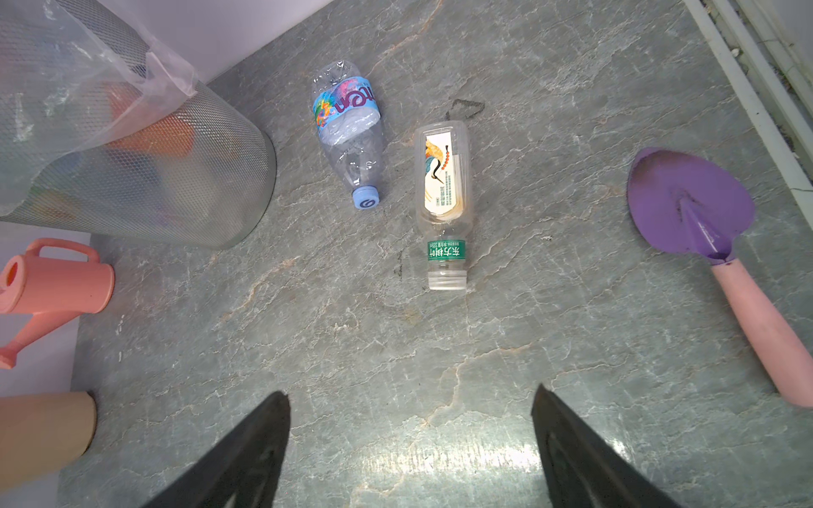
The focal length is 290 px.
Question: Still short of the bottle located at <345, 106> after the jaws advance 0.15 m straight ahead?
Answer: yes

Question: To get the tool pointing straight at the bottle located at <345, 106>, which way do I go and by how much?
Answer: left 0.084 m and up 0.075 m

